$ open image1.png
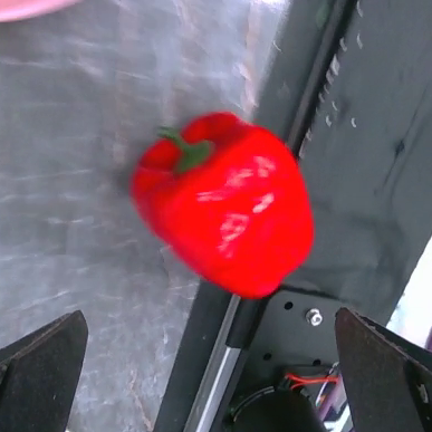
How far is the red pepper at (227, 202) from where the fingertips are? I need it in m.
Something like 0.054 m.

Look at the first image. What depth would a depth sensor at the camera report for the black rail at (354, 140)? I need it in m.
0.255 m, roughly.

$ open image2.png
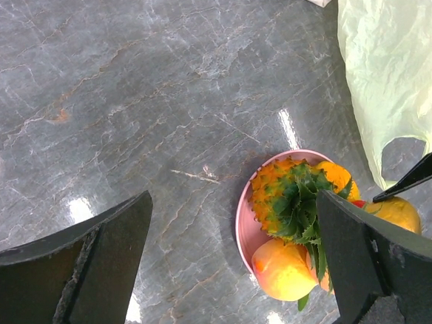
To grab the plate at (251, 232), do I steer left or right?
Right, judging by the image.

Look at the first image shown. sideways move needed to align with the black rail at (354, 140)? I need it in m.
For the black rail at (354, 140): 0.083 m right.

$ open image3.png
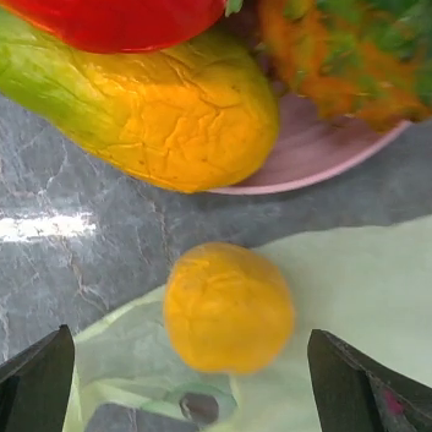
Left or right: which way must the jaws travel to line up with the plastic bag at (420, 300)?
For the plastic bag at (420, 300), it's right.

